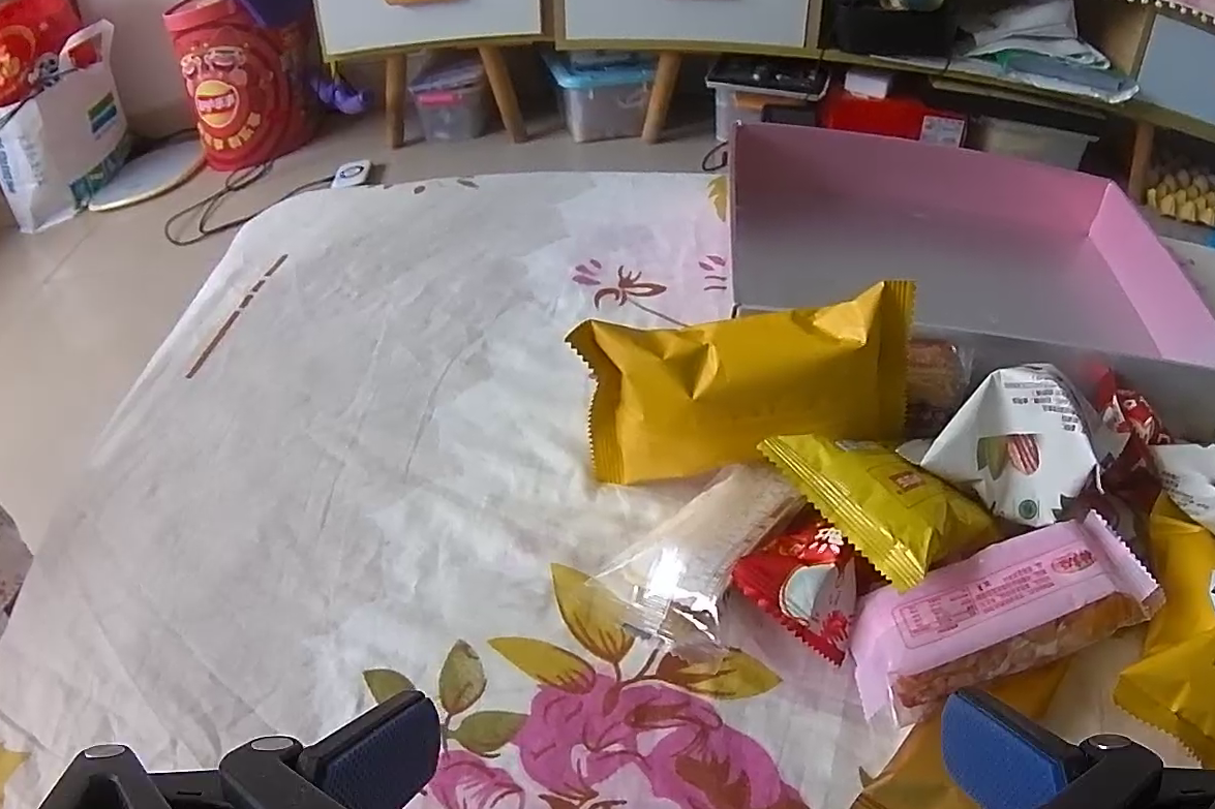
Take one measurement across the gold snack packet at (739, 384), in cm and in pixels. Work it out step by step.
Actual span ~ 11.2 cm
Opposite edges: (591, 404), (907, 362)
Span in pixels = sqrt((907 - 591)**2 + (404 - 362)**2) = 319 px
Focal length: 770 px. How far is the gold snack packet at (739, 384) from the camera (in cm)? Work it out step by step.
Distance = focal length * actual span / span in pixels = 770 * 11.2 / 319 = 27.0 cm
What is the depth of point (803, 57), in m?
1.028
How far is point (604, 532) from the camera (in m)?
0.288
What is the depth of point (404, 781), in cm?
12.1
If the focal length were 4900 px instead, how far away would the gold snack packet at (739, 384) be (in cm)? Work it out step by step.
Distance = focal length * actual span / span in pixels = 4900 * 11.2 / 319 = 172.0 cm
